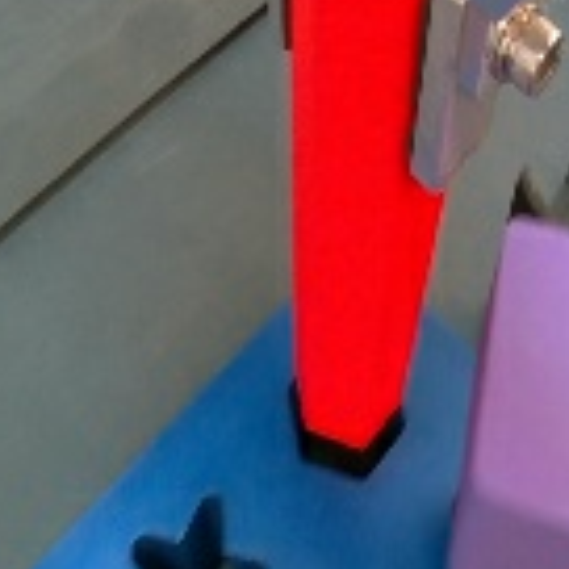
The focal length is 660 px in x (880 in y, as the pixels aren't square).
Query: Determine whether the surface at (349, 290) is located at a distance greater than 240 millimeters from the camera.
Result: No
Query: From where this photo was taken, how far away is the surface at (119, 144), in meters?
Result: The camera sees the surface at (119, 144) at a depth of 0.381 meters.
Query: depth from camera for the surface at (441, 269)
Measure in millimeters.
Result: The surface at (441, 269) appears at a camera distance of 329 millimeters.
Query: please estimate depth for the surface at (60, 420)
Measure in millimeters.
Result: Along the camera's viewing axis, the surface at (60, 420) is 306 millimeters out.
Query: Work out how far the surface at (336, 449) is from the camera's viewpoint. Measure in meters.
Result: The surface at (336, 449) has a depth from the camera of 0.230 meters.
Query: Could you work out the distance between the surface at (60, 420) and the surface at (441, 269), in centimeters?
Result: The distance from the surface at (60, 420) to the surface at (441, 269) is 18.8 centimeters.
